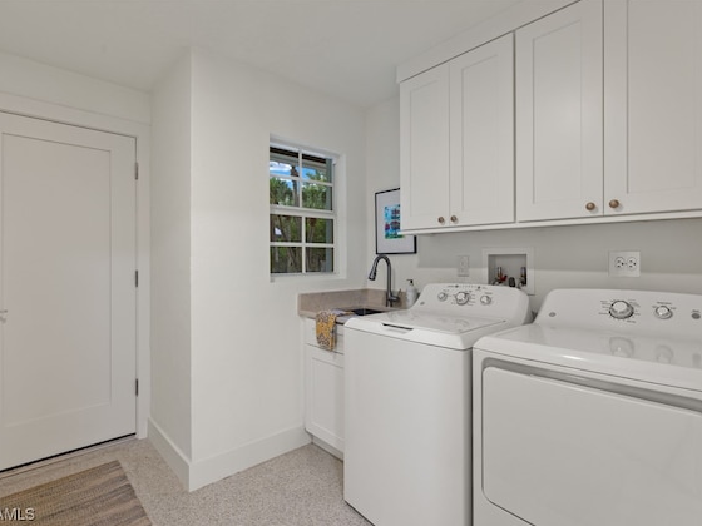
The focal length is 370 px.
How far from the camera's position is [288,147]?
8.49ft

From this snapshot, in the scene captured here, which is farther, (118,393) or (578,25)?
(118,393)

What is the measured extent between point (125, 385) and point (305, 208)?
1.76 m

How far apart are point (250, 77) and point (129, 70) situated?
0.78 meters

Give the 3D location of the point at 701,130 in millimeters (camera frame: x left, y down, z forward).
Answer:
(-1184, -447, 1257)

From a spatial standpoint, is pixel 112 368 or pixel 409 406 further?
pixel 112 368

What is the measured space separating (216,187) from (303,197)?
28.6 inches

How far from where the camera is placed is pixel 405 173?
2.21 meters

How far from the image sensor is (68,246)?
93.9 inches

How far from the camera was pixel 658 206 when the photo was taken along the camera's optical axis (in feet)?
4.42

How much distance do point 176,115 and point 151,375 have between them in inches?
70.2

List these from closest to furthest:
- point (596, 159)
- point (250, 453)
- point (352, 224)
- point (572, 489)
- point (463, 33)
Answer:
point (572, 489)
point (596, 159)
point (463, 33)
point (250, 453)
point (352, 224)

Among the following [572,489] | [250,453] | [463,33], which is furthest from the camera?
[250,453]

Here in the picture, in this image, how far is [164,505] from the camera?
1896 millimetres

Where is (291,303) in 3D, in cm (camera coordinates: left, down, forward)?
(40, 27, 248)

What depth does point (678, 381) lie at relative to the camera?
3.23 feet

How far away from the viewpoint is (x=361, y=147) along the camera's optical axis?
9.57 ft

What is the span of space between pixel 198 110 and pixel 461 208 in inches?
60.7

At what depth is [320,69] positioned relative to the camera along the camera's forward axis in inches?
91.3

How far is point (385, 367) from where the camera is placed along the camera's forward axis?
5.36ft

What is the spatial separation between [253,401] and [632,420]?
1911mm

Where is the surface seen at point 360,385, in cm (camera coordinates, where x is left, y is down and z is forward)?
(-4, 58, 176)

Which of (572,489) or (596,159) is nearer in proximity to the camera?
(572,489)
